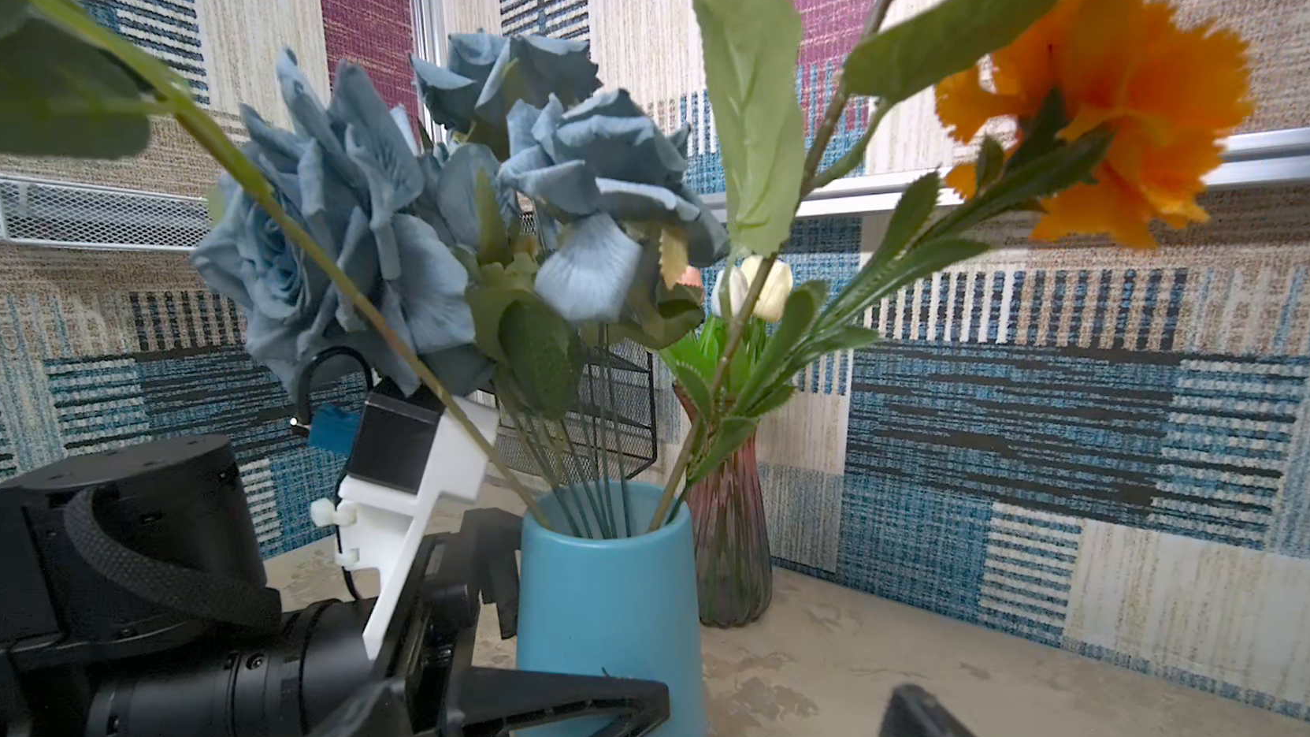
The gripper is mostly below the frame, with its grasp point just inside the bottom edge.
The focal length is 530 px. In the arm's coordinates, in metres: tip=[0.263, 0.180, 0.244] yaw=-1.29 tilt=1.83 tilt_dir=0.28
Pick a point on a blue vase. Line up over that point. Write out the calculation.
Blue vase: pixel (612, 592)
Going straight down, the gripper lands: below the picture
Offset right in the picture ~ -0.010 m
Offset up in the picture ~ 0.100 m
Picture right, in the arm's axes = (cos(yaw), sin(yaw)) = (cos(-1.29), sin(-1.29)) = (0.277, -0.961)
Picture up, in the arm's axes = (-sin(yaw), cos(yaw)) = (0.961, 0.277)
Move = offset right * picture right + offset up * picture up = -0.010 * (0.277, -0.961) + 0.100 * (0.961, 0.277) = (0.093, 0.037) m
Goal = tip + move = (0.263, 0.180) + (0.093, 0.037) = (0.356, 0.217) m
Distance to move = sqrt(0.093**2 + 0.037**2) = 0.100 m
Lined up before the move (within 0.02 m)? 0.100 >= 0.02, so no
